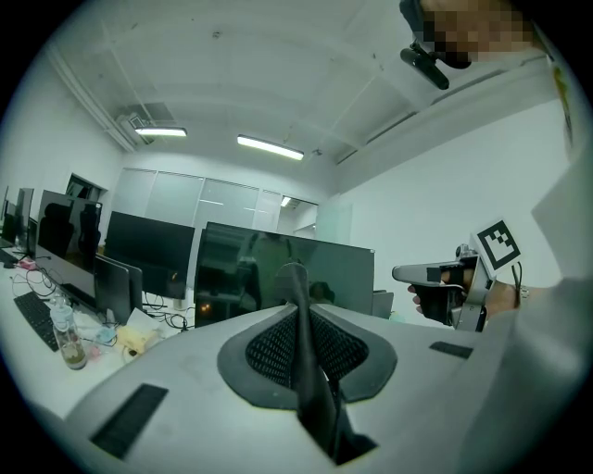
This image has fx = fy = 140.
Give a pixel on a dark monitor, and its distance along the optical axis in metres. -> x=231, y=268, 0.3 metres
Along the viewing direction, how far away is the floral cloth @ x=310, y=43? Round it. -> The camera can't see the floral cloth from here.
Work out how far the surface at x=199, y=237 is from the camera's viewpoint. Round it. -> About 2.4 metres.
